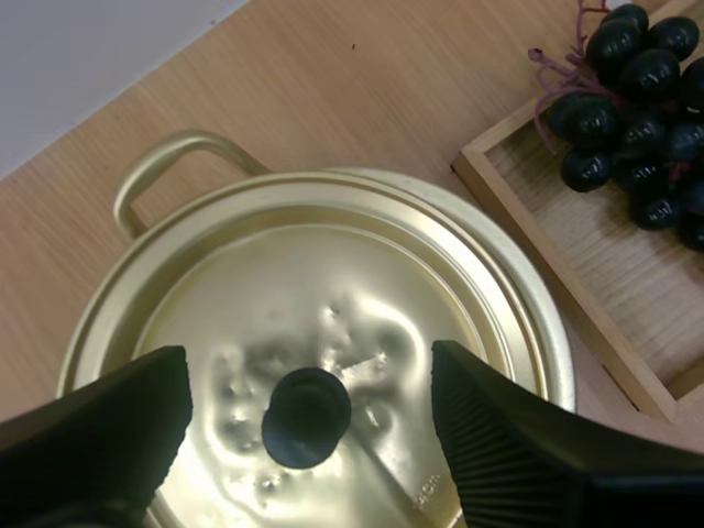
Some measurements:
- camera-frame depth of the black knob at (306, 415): 125 mm
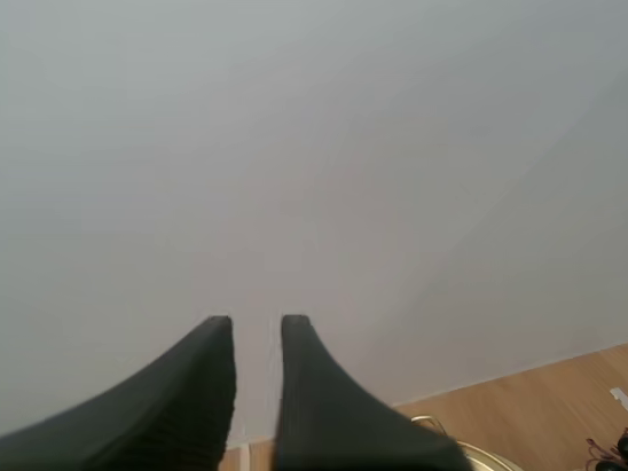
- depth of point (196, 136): 391 mm
